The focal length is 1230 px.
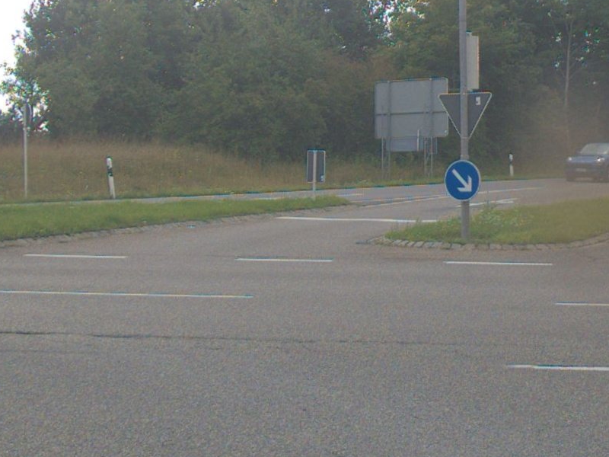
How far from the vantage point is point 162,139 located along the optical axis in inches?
2056

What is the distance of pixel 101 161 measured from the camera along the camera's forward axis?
42.4m

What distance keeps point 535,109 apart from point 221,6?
1727 centimetres

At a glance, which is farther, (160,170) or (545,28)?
(545,28)

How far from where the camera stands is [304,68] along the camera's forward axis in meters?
52.2

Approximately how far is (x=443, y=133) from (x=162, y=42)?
19.3 meters

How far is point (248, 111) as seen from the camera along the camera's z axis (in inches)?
1886

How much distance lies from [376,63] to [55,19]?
18254mm

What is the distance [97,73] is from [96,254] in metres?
39.0

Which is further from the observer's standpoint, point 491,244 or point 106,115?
point 106,115

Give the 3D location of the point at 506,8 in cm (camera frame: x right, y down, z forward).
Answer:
(1009, -1049, 6058)

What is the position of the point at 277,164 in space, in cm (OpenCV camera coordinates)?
(-105, -238, 4819)

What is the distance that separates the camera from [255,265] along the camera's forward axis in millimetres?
16074

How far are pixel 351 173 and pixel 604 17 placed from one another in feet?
87.9

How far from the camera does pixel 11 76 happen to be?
48.1 m

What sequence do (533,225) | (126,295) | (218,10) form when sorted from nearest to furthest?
(126,295), (533,225), (218,10)

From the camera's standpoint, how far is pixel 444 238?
19.0 metres

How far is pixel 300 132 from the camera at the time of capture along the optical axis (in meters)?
50.6

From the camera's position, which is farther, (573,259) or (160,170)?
(160,170)

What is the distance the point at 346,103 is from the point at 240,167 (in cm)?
808

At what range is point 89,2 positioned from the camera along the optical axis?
209 feet

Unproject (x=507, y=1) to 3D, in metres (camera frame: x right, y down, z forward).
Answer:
(11.77, -12.61, 70.27)

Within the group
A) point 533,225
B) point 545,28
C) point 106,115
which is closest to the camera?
point 533,225
